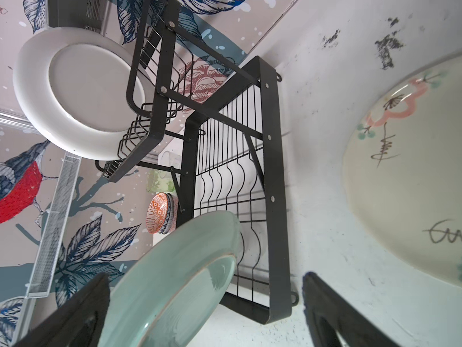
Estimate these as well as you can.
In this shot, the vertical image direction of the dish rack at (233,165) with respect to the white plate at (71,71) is down.
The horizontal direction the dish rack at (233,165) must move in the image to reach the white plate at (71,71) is left.
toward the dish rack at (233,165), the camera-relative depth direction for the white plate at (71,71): farther
